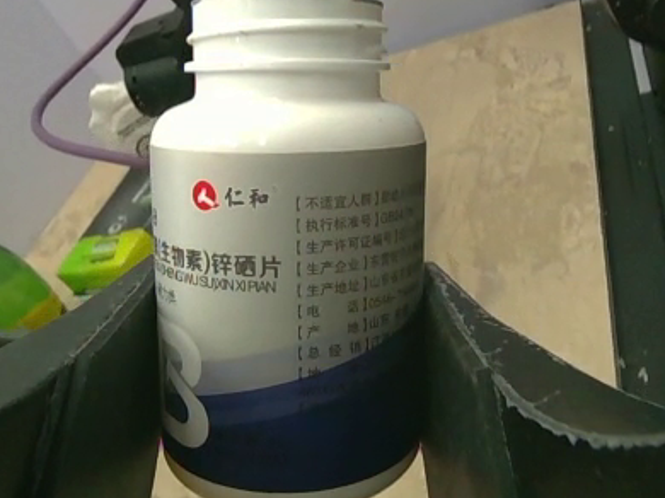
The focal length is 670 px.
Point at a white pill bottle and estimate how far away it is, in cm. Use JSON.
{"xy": [289, 174], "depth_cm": 10.1}
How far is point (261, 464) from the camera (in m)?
0.107
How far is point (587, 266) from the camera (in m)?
0.444
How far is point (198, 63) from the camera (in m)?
0.111
